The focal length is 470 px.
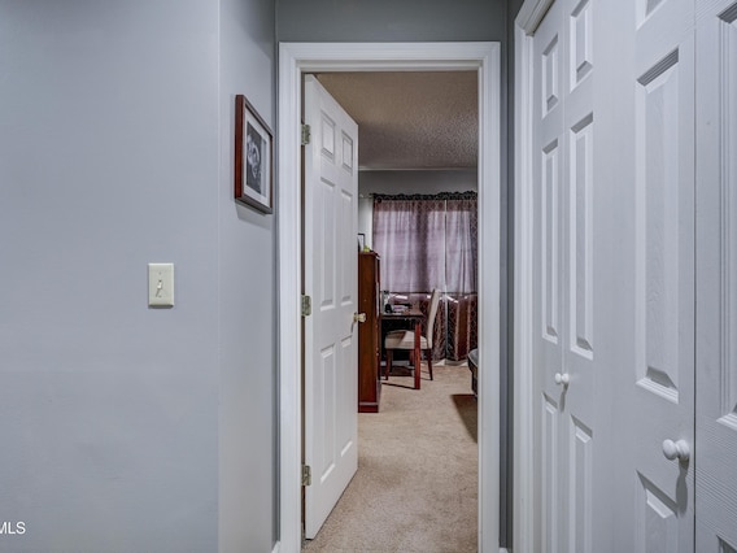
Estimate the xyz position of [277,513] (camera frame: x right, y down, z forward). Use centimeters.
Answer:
(-38, 97, 195)

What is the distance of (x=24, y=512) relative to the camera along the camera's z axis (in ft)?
4.52

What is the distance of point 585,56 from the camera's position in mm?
1192

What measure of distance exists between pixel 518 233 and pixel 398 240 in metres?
4.71

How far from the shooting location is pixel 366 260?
3979mm

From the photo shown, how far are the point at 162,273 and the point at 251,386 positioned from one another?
20.4 inches

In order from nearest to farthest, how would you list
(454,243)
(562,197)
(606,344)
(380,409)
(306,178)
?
(606,344) < (562,197) < (306,178) < (380,409) < (454,243)

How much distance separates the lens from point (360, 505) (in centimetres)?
243

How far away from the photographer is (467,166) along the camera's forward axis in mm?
6169

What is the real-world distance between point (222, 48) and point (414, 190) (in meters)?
5.22

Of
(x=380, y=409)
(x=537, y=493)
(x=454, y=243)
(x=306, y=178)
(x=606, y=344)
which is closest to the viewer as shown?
(x=606, y=344)

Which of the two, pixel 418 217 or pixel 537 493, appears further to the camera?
pixel 418 217

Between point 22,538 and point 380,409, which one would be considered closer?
point 22,538

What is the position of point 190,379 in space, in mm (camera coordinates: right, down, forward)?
(-506, 293, 1351)

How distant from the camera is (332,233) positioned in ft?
7.87

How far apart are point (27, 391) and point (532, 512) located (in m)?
1.66

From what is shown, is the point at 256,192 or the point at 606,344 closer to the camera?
the point at 606,344

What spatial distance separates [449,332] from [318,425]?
14.6ft

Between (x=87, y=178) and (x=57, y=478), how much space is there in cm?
86

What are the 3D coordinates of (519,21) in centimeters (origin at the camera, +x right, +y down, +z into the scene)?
(54, -91, 168)

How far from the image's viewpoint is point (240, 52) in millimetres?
1525

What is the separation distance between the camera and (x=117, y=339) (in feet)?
4.48

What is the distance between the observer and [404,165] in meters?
6.15
